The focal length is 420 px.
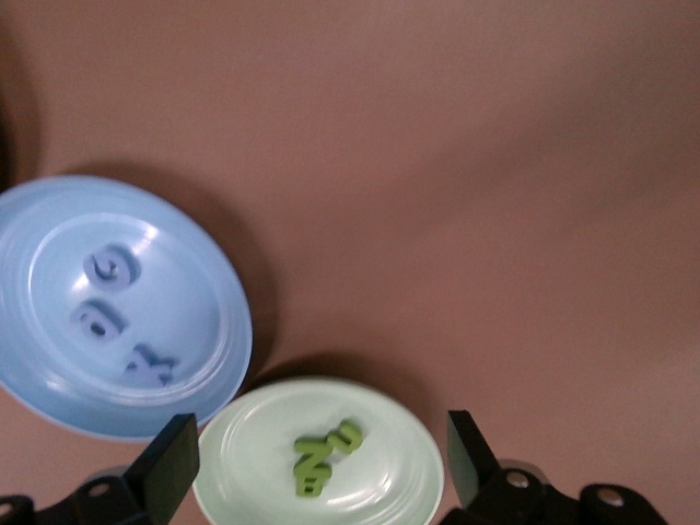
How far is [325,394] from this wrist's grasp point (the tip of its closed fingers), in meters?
0.165

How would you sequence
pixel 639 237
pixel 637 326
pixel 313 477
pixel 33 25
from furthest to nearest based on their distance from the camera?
1. pixel 313 477
2. pixel 637 326
3. pixel 639 237
4. pixel 33 25

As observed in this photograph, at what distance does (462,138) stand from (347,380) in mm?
193

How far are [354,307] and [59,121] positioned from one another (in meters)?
0.226

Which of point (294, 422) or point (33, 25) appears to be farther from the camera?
point (294, 422)

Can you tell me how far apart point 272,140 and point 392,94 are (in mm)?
79

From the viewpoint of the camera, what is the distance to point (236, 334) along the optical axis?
0.971ft

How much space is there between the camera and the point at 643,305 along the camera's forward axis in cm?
30.1

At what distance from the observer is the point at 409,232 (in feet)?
0.934

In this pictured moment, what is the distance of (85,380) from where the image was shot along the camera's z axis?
0.321m

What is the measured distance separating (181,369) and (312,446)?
119 mm

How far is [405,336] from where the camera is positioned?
312 millimetres

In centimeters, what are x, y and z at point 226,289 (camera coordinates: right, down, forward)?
(-8.6, 1.7, 28.9)

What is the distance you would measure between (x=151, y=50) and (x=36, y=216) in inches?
5.14

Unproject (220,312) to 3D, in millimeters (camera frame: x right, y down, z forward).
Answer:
(-93, 34, 300)

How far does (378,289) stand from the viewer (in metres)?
0.300

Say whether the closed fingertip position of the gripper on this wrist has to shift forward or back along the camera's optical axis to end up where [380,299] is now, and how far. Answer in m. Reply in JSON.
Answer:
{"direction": "forward", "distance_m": 0.139}

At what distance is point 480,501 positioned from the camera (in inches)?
3.80

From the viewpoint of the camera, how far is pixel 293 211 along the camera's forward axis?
0.281 m

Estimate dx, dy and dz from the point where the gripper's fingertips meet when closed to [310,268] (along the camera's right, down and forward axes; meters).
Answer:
(-0.019, -0.057, 0.131)

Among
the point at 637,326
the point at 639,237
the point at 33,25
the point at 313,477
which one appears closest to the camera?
the point at 33,25

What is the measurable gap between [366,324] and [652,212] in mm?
206

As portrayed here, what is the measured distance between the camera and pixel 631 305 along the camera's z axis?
301 mm

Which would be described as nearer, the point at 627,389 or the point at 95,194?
the point at 95,194

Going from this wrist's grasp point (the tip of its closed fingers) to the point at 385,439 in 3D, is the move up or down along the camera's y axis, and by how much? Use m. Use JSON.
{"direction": "down", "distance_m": 0.081}

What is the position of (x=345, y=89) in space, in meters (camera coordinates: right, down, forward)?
(-0.004, -0.106, 0.254)

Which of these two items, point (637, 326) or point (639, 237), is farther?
point (637, 326)
